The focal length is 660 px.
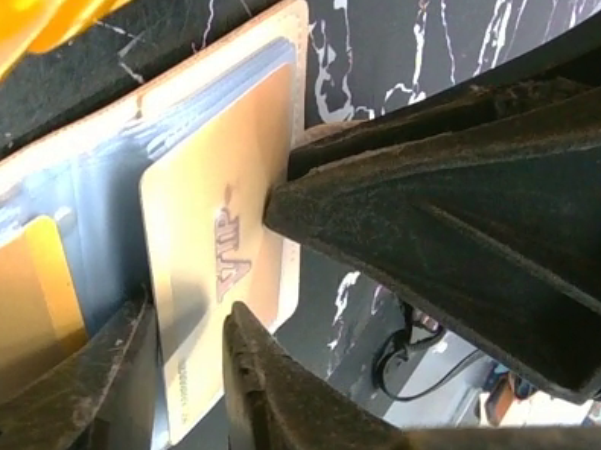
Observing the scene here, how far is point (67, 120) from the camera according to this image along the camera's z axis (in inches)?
4.30

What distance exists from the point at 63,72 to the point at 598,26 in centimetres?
11.1

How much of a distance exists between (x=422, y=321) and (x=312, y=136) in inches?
8.46

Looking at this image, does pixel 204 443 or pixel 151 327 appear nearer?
pixel 151 327

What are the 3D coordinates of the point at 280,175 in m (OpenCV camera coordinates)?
(-0.006, -0.013, 0.170)

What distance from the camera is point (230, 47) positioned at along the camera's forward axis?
0.136 meters

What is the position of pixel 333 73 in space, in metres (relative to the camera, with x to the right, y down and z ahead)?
(0.009, -0.042, 0.189)

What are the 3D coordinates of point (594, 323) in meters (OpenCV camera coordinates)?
(0.062, 0.021, 0.151)

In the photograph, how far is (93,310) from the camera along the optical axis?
0.129 metres

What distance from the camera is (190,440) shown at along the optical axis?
20.3 centimetres

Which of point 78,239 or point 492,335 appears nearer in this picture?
point 78,239

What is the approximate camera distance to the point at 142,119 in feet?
0.399

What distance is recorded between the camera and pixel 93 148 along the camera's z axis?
114mm

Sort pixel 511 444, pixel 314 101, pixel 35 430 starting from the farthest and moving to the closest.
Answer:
pixel 314 101, pixel 35 430, pixel 511 444

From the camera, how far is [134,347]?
10.8cm

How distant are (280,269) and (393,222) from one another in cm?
4.7

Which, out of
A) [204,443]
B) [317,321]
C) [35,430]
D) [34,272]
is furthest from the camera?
[317,321]

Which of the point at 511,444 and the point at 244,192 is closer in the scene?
the point at 511,444

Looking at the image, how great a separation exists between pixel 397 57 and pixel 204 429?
13.6cm

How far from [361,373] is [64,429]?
0.282 m

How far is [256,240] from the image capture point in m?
0.169

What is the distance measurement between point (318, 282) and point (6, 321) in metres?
0.146

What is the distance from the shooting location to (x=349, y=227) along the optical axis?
0.157 meters
